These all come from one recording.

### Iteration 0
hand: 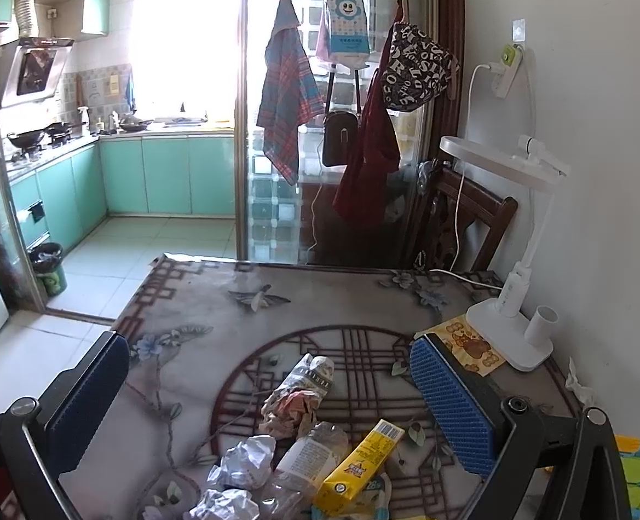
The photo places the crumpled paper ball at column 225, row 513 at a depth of 26.3 cm.
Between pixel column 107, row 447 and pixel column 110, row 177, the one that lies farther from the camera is pixel column 110, row 177.

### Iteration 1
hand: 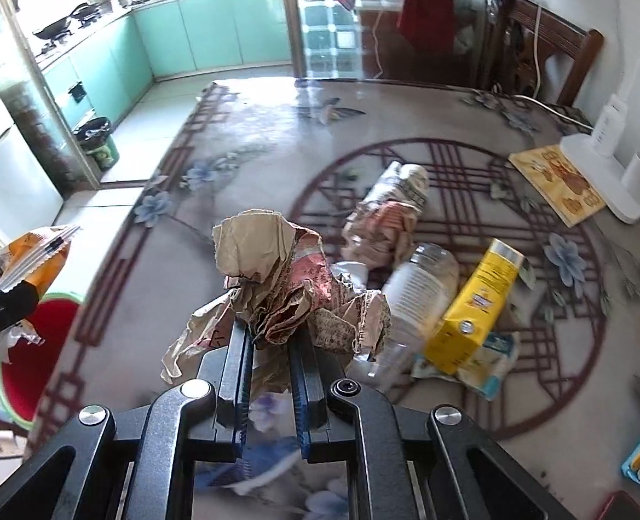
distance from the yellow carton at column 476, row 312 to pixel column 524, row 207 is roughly 26.0 cm
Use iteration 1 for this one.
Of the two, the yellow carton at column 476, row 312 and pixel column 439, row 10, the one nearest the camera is the yellow carton at column 476, row 312.
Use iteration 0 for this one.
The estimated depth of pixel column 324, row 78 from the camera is 102.9 cm.
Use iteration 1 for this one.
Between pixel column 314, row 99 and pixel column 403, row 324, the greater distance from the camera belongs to pixel column 314, row 99.
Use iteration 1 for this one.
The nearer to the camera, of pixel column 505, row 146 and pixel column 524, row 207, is pixel column 524, row 207.
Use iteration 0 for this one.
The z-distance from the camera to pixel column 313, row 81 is 102.7 cm.
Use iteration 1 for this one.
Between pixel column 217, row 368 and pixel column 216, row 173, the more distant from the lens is pixel column 216, row 173.
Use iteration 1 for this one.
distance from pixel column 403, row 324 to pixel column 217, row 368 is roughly 20.8 cm
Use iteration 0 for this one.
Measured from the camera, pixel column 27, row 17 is 121.6 cm away.
